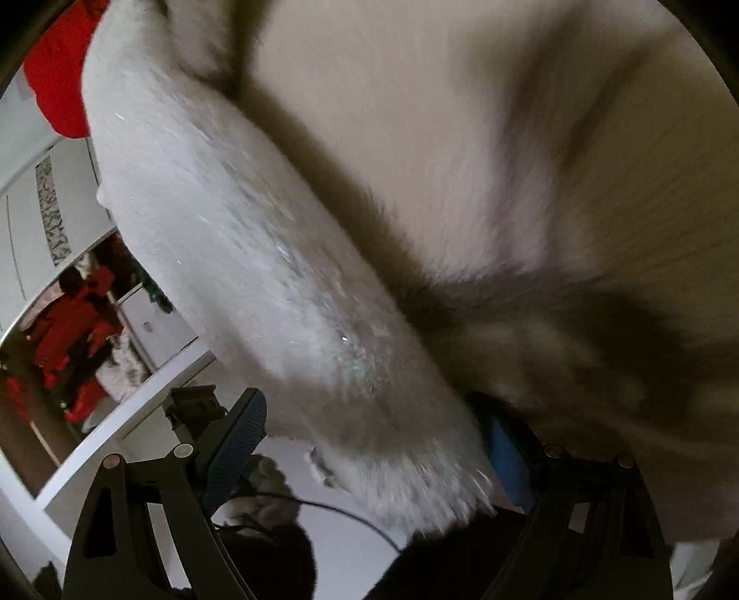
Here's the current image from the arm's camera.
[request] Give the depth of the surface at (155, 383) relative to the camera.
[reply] Depth: 1.35 m.
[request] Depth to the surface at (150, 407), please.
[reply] The surface at (150, 407) sits about 1.35 m away.
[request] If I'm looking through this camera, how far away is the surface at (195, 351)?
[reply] I'd estimate 1.51 m.
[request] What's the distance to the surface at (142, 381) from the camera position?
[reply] That's 1.32 m.
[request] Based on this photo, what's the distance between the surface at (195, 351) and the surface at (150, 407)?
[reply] That's roughly 0.51 m.
